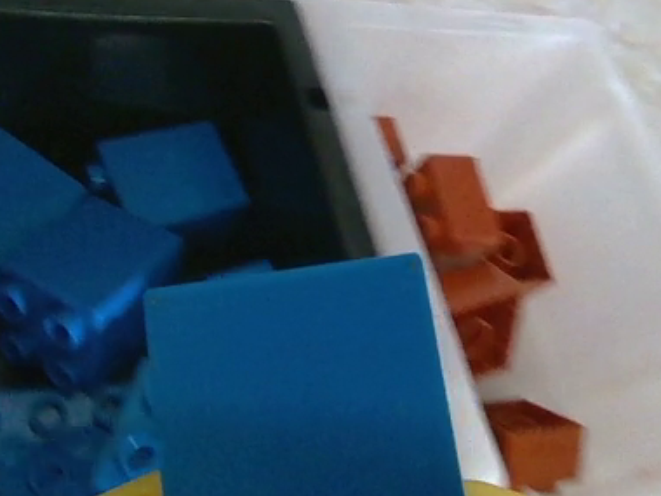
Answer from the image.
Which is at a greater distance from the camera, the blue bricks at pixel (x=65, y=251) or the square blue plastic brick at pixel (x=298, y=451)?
The blue bricks

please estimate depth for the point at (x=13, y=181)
About 18.6 cm

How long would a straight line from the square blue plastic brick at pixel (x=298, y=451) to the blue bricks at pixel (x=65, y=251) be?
About 12.8 cm

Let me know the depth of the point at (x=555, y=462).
About 21.8 cm

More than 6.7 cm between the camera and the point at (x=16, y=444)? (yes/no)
Yes

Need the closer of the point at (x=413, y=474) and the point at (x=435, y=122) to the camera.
The point at (x=413, y=474)

